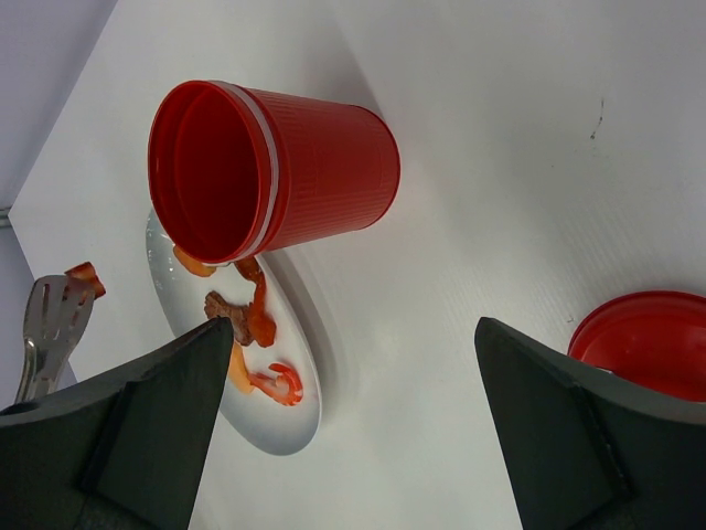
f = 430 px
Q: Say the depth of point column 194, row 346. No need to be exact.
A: Point column 194, row 346 sits about 12 centimeters away.
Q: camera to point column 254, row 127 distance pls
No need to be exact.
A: Approximately 22 centimeters.
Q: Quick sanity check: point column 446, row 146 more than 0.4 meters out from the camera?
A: No
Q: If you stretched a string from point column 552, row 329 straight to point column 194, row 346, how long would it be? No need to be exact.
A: Roughly 26 centimeters in a straight line.
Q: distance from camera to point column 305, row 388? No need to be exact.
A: Point column 305, row 388 sits about 44 centimeters away.
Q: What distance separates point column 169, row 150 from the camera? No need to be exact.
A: Approximately 28 centimeters.
